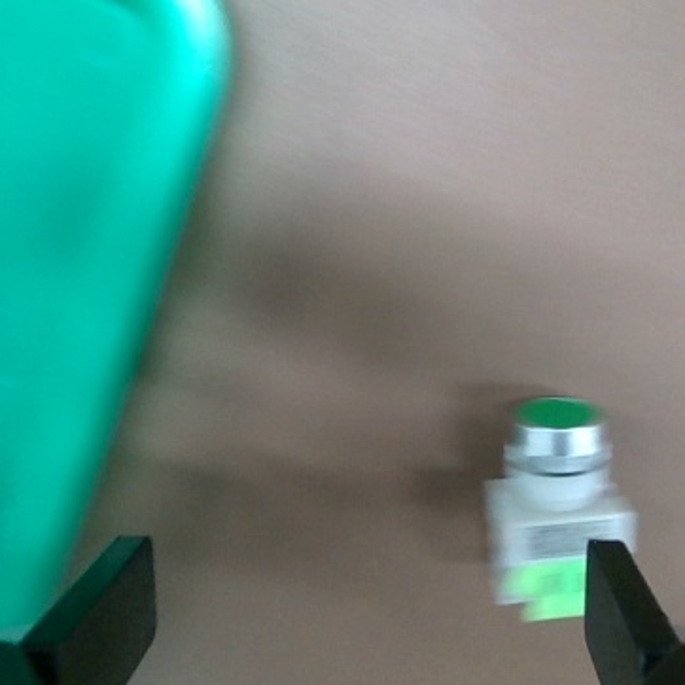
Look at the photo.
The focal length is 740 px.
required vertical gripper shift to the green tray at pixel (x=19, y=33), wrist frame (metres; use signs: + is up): 0.127
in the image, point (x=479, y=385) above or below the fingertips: above
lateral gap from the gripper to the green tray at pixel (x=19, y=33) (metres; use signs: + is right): -0.100
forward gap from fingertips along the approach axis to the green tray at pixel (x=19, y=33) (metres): 0.048
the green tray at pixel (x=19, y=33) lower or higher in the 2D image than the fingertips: higher
